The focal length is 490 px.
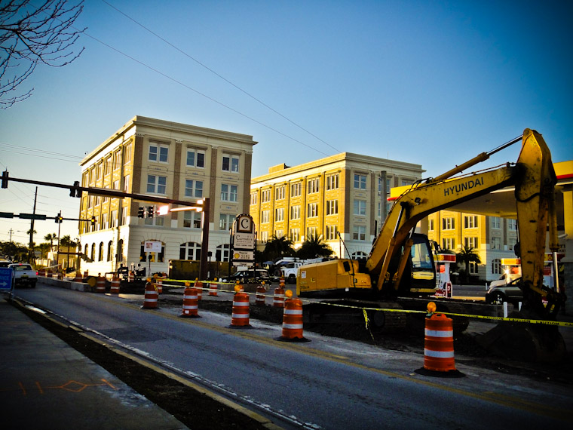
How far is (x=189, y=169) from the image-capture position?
56.9 m

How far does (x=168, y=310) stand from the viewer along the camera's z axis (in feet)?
61.6

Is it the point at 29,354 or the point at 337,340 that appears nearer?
the point at 29,354

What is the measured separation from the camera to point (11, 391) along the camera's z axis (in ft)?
19.2

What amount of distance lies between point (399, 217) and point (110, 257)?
168 ft

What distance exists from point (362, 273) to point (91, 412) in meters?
9.88

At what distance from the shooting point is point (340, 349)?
10.8 meters

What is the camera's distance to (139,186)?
178ft

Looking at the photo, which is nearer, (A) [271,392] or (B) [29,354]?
(A) [271,392]

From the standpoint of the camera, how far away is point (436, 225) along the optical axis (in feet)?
248

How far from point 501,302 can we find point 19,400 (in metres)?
21.5

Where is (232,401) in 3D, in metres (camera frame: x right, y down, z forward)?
(-0.69, 2.40, 6.28)

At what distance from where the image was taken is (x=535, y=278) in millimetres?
9617

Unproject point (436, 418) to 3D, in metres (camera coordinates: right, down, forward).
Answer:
(1.78, 2.40, 5.76)

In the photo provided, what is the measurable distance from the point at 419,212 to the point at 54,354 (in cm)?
895

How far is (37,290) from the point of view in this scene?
3128 centimetres

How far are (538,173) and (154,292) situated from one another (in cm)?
1439

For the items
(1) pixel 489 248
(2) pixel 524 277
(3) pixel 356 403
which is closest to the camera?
(3) pixel 356 403

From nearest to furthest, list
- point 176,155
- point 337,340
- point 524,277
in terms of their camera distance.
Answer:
point 524,277, point 337,340, point 176,155

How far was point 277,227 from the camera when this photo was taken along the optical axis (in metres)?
76.5

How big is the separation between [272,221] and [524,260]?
223 ft

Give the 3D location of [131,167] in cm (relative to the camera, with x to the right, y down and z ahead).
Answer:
(-1733, -535, 5450)

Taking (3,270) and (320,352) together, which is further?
(3,270)
